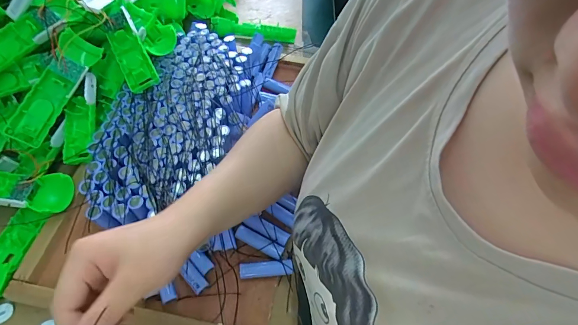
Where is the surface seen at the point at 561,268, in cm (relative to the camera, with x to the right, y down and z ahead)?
(12.5, 4.9, 16.4)

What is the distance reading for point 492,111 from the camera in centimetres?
19.0

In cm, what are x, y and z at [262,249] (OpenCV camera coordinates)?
(-3.5, 11.0, 43.6)

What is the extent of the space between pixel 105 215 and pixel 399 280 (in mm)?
326

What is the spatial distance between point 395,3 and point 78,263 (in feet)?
0.973

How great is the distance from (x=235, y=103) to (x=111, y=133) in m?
0.169

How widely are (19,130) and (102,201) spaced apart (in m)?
0.158

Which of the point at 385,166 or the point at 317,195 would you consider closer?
the point at 385,166

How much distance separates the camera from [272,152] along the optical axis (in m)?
0.382

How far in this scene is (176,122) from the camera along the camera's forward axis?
0.459 m

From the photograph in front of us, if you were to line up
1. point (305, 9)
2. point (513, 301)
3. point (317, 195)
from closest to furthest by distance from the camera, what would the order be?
point (513, 301) → point (317, 195) → point (305, 9)

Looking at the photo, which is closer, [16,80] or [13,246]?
[13,246]

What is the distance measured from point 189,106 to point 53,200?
0.693 ft

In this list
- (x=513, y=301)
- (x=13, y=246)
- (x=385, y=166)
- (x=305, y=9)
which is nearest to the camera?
(x=513, y=301)

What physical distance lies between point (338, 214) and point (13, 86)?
47.2 centimetres

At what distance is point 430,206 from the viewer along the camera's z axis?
210 millimetres

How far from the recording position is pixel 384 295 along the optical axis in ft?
0.785

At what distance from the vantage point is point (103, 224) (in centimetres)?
38.9

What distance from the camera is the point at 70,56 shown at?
0.466 meters

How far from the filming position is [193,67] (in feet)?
1.689

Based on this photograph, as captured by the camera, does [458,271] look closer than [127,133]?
Yes

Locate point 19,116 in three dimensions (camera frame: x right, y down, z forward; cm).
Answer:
(-34.8, -6.0, 42.6)

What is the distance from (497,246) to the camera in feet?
0.588
